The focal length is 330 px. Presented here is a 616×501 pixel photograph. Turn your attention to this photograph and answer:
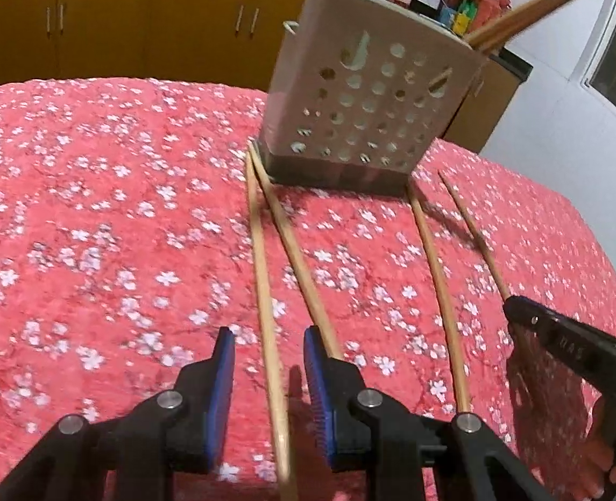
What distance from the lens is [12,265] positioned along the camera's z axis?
4.82 inches

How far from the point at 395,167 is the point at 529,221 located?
0.847ft

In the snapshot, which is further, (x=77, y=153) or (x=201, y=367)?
(x=77, y=153)

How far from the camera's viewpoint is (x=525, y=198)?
42.4 centimetres

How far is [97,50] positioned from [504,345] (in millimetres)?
1432

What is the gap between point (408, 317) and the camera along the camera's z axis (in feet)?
0.626

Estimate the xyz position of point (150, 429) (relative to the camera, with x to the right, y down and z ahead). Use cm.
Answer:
(-3.5, 4.1, 6.1)

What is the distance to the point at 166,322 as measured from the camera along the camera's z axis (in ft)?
0.459

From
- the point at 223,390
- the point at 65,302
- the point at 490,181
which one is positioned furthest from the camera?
the point at 490,181

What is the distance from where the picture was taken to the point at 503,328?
0.216 m

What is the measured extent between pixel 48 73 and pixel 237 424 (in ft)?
4.842

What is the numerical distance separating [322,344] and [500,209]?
0.343 meters

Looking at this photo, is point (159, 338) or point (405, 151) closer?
point (159, 338)

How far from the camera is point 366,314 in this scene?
0.598ft

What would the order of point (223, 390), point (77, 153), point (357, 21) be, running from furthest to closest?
point (77, 153), point (357, 21), point (223, 390)

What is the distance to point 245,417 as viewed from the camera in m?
0.125

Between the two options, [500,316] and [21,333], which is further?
[500,316]

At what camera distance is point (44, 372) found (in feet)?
0.332

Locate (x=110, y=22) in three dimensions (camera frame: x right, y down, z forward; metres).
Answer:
(-0.693, -0.854, 0.839)

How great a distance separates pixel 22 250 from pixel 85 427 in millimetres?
133

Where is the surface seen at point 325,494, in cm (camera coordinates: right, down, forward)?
(1.1, 10.2, 11.2)

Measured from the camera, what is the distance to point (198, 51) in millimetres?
1063

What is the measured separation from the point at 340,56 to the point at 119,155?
163 millimetres
